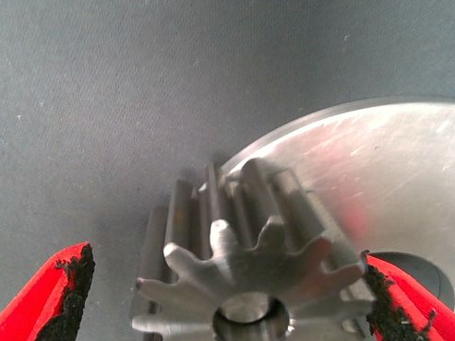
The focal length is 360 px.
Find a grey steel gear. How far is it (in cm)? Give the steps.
Location: (255, 299)
Endpoints: (137, 285), (364, 269)
Size in pixels = sqrt((364 - 137)^2 + (285 - 269)^2) = 228 px
True size ≈ 4.5 cm
Distance = focal length * true size / size in pixels = 360 * 4.5 / 228 = 7.1 cm
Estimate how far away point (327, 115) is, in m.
0.09
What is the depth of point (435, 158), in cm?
9.2
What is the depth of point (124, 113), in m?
0.10
